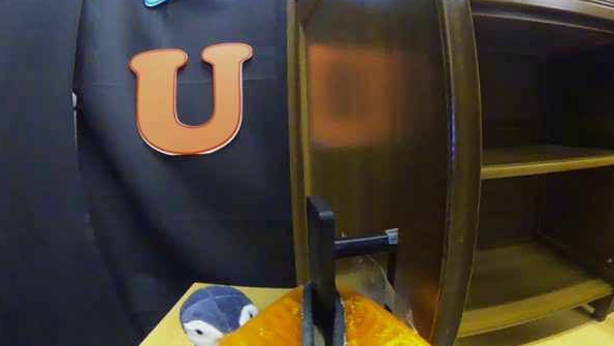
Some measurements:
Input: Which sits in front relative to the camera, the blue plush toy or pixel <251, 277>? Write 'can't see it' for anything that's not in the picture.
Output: the blue plush toy
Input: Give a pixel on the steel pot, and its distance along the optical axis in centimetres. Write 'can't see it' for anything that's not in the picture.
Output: can't see it
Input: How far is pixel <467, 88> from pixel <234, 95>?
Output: 67.4 centimetres
